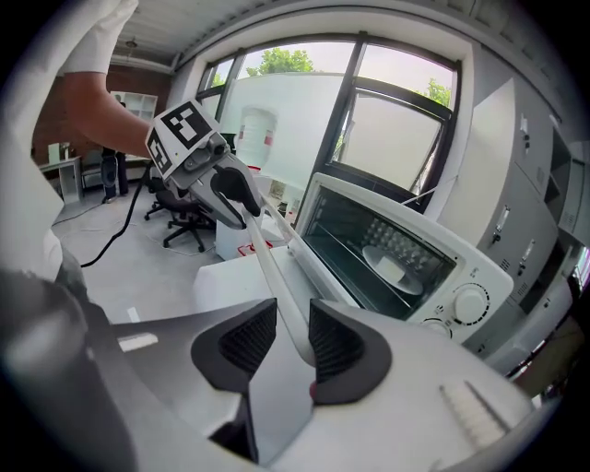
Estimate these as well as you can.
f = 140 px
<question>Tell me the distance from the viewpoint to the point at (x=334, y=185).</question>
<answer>28.2 centimeters</answer>
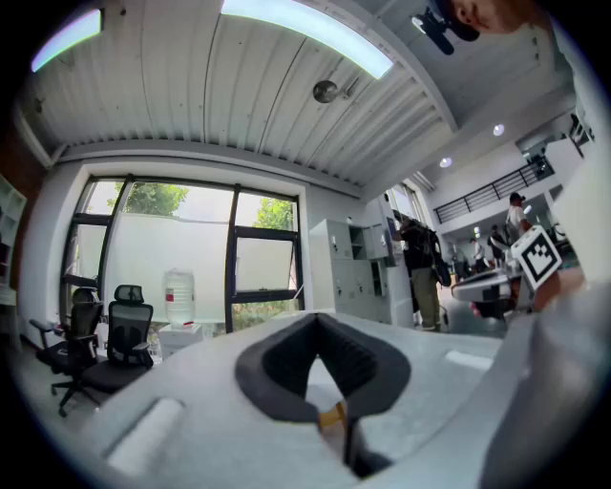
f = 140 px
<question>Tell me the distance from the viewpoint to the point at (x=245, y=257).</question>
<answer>176.7 centimeters</answer>
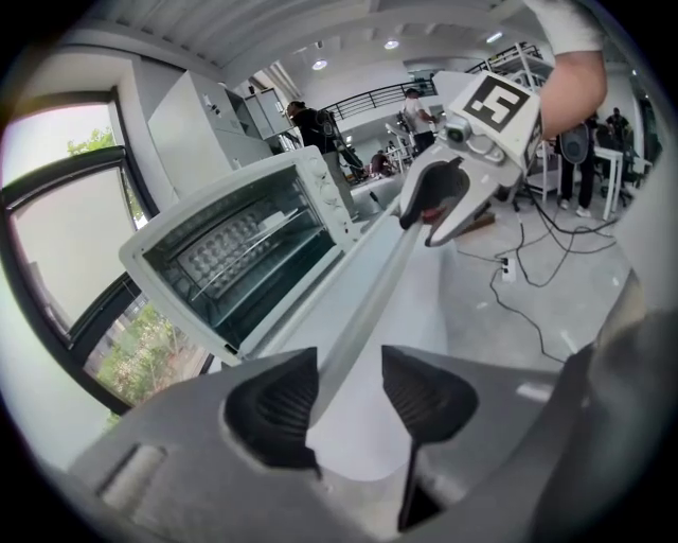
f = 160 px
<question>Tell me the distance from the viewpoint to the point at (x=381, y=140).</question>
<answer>550.3 centimeters</answer>
